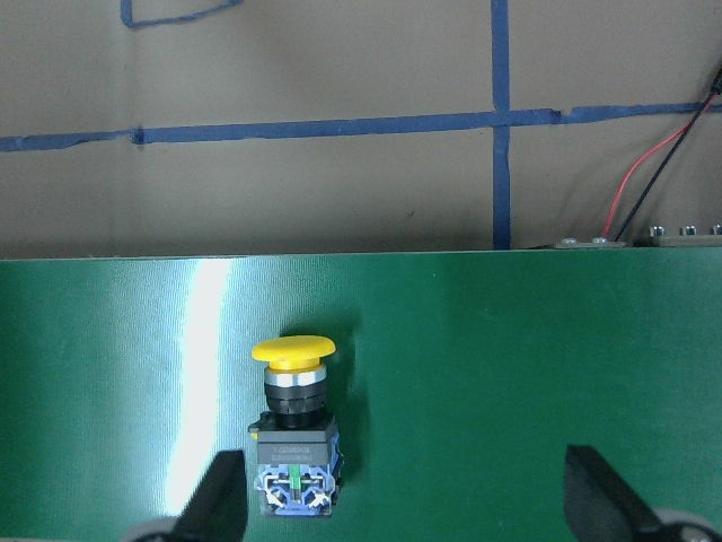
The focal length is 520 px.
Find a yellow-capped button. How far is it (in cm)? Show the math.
Location: (299, 352)
Opposite edges: (253, 356), (334, 351)
Span in pixels = sqrt((334 - 253)**2 + (356 - 351)**2) = 81 px
Real span ~ 3.7 cm
Distance from the camera = focal length * real span / span in pixels = 520 * 3.7 / 81 = 23.8 cm
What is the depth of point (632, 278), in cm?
24.2
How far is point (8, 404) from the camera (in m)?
0.282
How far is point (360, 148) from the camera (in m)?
0.328
